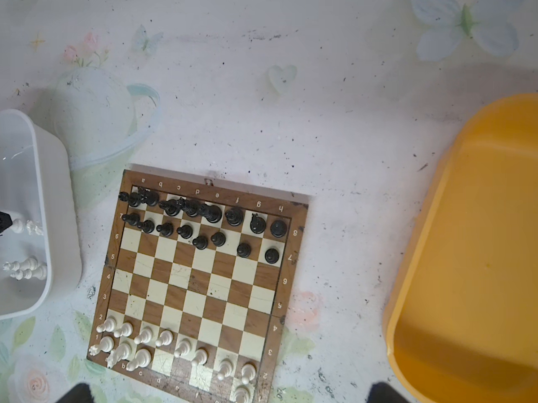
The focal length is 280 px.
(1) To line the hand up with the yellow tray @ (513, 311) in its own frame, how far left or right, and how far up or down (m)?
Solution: right 0.270 m, down 0.090 m
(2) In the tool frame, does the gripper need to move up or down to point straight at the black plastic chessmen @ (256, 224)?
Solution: down
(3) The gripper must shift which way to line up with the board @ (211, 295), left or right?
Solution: left
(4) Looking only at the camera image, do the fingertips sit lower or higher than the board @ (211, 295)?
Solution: lower
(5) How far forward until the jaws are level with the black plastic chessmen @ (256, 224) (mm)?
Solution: about 223 mm
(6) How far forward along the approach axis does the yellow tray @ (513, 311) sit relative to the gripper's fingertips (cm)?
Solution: about 14.4 cm
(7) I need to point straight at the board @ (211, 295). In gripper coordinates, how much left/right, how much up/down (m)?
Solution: left 0.019 m, down 0.119 m
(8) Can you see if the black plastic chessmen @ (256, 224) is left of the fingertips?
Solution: no
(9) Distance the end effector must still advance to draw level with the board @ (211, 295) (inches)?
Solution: about 8.1 in
